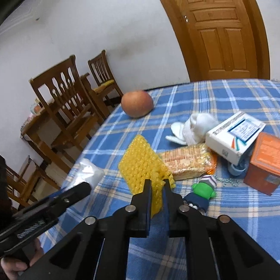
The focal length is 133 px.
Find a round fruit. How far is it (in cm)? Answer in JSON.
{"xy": [137, 103], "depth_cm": 28.6}
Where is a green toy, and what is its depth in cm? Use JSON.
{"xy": [205, 189], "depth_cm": 12.8}
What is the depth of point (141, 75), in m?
1.52
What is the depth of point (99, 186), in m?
0.21
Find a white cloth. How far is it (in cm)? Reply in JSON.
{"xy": [194, 129], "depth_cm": 16.8}
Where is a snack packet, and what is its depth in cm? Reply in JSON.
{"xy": [187, 161], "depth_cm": 16.1}
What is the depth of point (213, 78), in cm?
140.4
